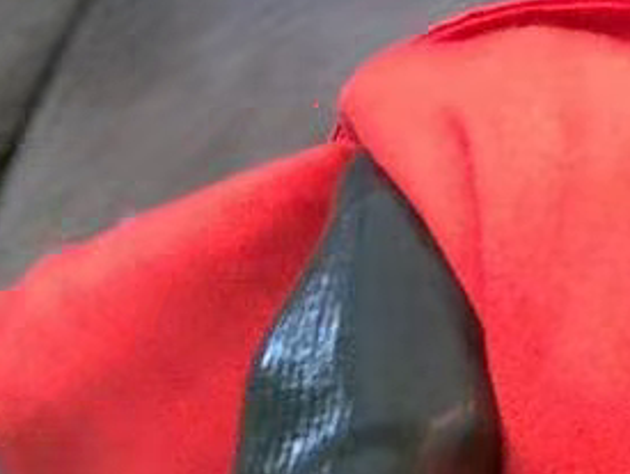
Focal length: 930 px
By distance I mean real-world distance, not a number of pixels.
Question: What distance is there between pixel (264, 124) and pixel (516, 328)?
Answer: 43.2 cm

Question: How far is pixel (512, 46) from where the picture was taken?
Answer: 7.4 cm

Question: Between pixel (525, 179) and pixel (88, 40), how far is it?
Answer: 64.7 cm

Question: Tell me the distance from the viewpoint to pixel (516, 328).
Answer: 5.7 cm

